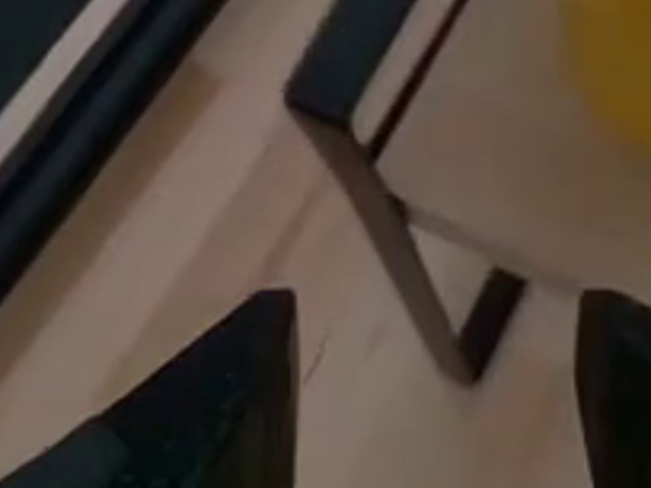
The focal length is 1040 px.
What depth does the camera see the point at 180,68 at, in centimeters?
33.8
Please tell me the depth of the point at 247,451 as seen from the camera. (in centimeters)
7.9
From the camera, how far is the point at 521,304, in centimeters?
30.5
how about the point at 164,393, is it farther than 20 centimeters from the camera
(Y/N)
N.
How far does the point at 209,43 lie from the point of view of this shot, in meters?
0.340
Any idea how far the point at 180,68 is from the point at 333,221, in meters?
0.074
